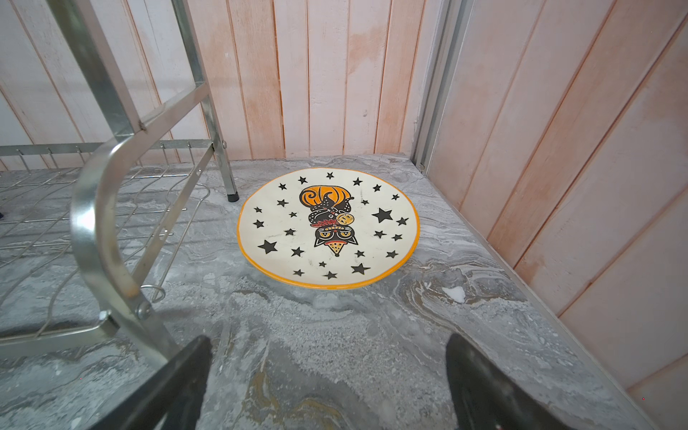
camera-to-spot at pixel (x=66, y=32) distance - 0.12 meters
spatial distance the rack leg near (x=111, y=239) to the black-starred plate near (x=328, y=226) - 0.21 meters
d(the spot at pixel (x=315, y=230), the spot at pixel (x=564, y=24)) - 0.34 meters
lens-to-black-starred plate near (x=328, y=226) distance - 0.31 meters
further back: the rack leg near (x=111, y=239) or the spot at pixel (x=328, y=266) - The spot at pixel (x=328, y=266)
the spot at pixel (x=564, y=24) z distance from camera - 0.25 meters
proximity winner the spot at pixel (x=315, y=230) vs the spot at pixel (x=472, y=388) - The spot at pixel (x=472, y=388)
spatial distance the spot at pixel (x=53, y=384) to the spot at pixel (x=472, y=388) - 0.28 meters
